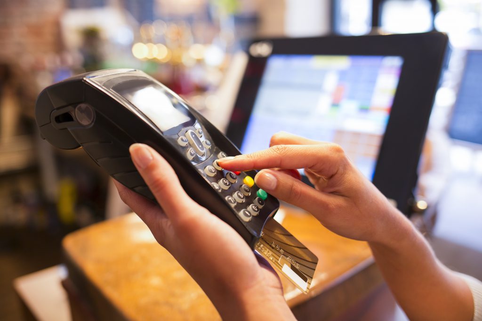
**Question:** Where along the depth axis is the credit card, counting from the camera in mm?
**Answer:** around 331 mm

